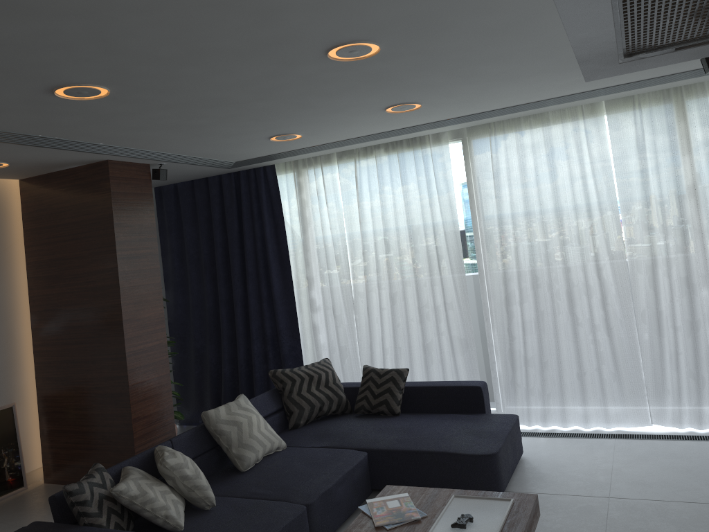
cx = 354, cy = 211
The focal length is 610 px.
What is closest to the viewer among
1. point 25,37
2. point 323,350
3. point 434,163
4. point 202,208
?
point 25,37

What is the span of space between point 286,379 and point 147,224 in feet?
5.66

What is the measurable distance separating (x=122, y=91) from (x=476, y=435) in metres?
3.06

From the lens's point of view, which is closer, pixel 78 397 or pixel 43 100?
pixel 43 100

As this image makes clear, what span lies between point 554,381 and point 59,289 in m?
4.11

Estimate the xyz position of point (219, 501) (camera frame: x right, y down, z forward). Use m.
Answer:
(-0.76, 1.63, 3.44)

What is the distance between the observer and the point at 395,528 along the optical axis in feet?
9.18

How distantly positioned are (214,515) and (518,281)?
117 inches

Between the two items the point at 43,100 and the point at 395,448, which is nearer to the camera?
the point at 43,100

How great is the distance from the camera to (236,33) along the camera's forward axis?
2479mm

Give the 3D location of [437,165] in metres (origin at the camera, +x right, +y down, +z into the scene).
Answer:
(0.74, -0.41, 5.45)

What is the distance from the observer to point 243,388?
6157 millimetres

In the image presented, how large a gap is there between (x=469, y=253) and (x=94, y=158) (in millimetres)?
3198

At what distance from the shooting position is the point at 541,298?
16.4 ft

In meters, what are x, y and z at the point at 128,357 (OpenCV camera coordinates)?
(-1.75, 1.13, 4.73)

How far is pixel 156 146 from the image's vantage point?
14.8 feet

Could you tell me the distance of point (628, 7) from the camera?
51 centimetres

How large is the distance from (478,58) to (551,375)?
2938 mm

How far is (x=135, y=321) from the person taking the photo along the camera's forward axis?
4.84 meters

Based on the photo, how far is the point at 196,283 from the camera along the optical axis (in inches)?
254

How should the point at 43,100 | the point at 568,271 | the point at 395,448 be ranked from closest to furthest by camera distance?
the point at 43,100, the point at 395,448, the point at 568,271

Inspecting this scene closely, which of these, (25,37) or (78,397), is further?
(78,397)

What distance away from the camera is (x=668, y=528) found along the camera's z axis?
3189 mm
